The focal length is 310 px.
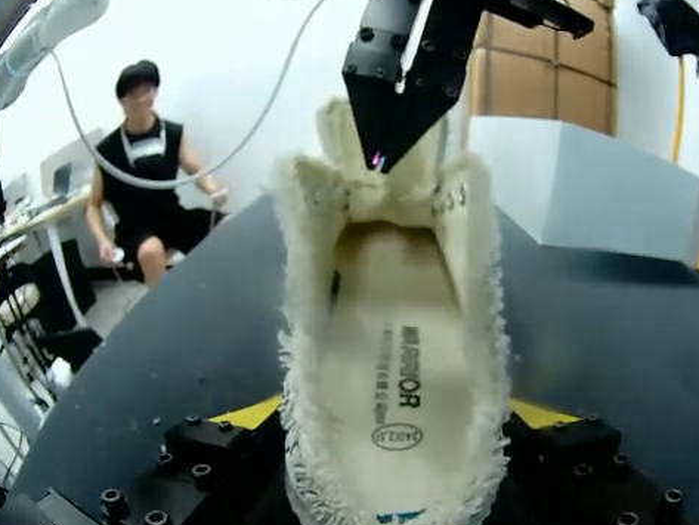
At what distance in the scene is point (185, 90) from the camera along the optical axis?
138.6 cm

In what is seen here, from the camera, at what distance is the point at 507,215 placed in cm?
39.9

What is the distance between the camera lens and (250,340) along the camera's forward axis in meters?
0.180

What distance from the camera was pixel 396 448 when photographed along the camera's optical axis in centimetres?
8.6

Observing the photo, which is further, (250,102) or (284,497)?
(250,102)

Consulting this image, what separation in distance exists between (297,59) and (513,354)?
5.255 feet

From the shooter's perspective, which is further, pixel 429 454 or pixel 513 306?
pixel 513 306

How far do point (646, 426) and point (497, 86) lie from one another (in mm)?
1417

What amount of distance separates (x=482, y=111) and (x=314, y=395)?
55.14 inches

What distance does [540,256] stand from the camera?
0.277 meters

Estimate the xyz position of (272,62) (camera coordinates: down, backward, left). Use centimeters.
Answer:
(-99.8, -131.4, 41.8)

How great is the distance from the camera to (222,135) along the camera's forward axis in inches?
59.04

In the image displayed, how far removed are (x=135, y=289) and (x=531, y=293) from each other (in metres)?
2.005

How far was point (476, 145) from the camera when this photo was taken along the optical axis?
1.764 feet

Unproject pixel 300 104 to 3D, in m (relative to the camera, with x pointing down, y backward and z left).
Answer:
(-0.782, -1.409, 0.263)

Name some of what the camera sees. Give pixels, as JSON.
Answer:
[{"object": "raised tongue", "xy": [353, 132]}]

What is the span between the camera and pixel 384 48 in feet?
0.350

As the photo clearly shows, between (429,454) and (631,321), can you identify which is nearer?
(429,454)
